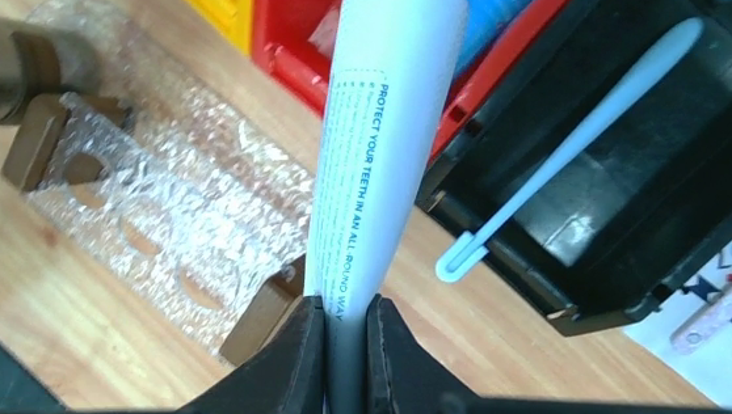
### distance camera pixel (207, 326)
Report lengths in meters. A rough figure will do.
Its depth is about 0.39m.

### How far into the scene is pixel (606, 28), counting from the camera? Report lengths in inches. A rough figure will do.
The camera is 12in from pixel (606, 28).

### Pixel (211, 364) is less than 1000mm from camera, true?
yep

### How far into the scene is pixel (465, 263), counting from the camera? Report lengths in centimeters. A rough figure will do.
29cm or so.

